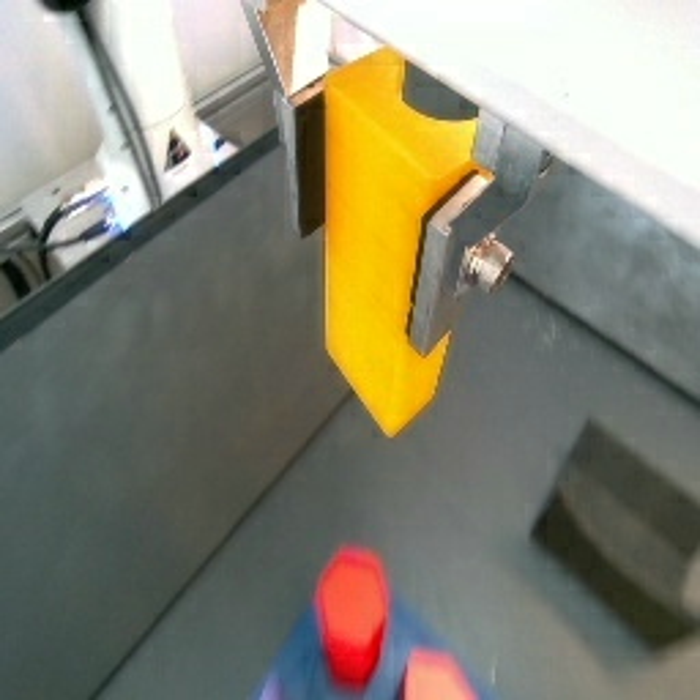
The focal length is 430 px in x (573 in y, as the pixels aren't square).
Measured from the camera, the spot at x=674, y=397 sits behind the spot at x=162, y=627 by one hundred one millimetres.
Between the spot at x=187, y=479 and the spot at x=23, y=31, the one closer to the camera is the spot at x=187, y=479.
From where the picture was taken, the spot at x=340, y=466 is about four hundred forty-six millimetres away.
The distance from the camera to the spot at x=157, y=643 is three hundred sixty-eight millimetres.
